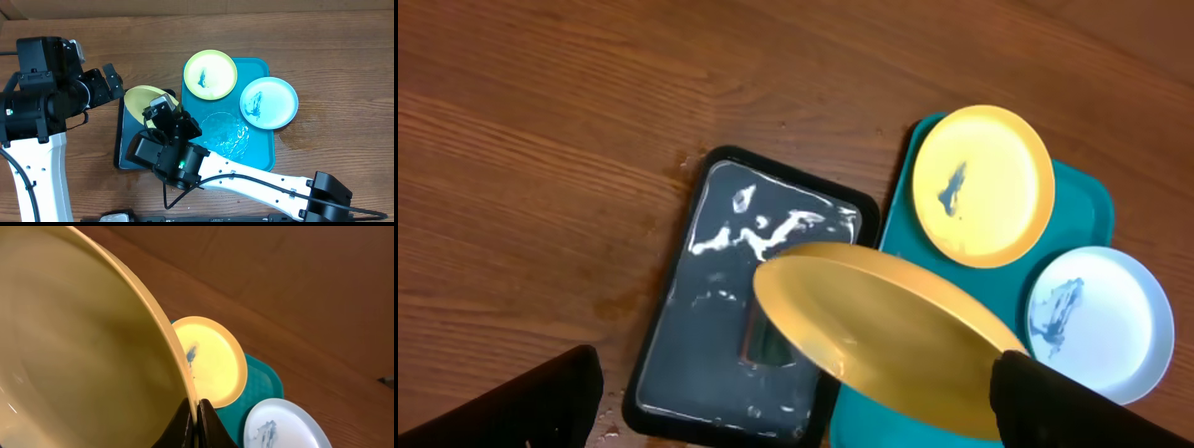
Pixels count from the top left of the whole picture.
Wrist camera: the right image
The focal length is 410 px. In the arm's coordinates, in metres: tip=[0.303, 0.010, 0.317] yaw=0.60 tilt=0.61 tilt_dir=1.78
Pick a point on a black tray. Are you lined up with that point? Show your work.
Black tray: pixel (709, 310)
Going straight down, the gripper lands at: (712, 289)
Error right in the picture ≈ -0.002 m
Error up in the picture ≈ -0.021 m
Picture right, in the arm's axes = (cos(yaw), sin(yaw)) = (cos(0.60), sin(0.60)) = (0.825, 0.565)
Picture up, in the arm's axes = (-sin(yaw), cos(yaw)) = (-0.565, 0.825)
Move = error right · picture right + error up · picture up = -0.002 · (0.825, 0.565) + (-0.021) · (-0.565, 0.825) = (0.010, -0.018) m
New position = tip + move = (0.303, 0.010) + (0.010, -0.018) = (0.313, -0.008) m
Length of the move = √(0.010² + (-0.018)²) = 0.021 m
Lined up (within 0.02 m)? 0.021 ≥ 0.02, so no
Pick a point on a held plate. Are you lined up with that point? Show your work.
Held plate: pixel (897, 336)
Going straight down, the gripper lands at: (712, 289)
Error right in the picture ≈ 0.111 m
Error up in the picture ≈ -0.022 m
Picture right, in the arm's axes = (cos(yaw), sin(yaw)) = (cos(0.60), sin(0.60)) = (0.825, 0.565)
Picture up, in the arm's axes = (-sin(yaw), cos(yaw)) = (-0.565, 0.825)
Move = error right · picture right + error up · picture up = 0.111 · (0.825, 0.565) + (-0.022) · (-0.565, 0.825) = (0.104, 0.045) m
New position = tip + move = (0.303, 0.010) + (0.104, 0.045) = (0.407, 0.055) m
Length of the move = √(0.104² + 0.045²) = 0.113 m
Lined up (within 0.02 m)? 0.113 ≥ 0.02, so no
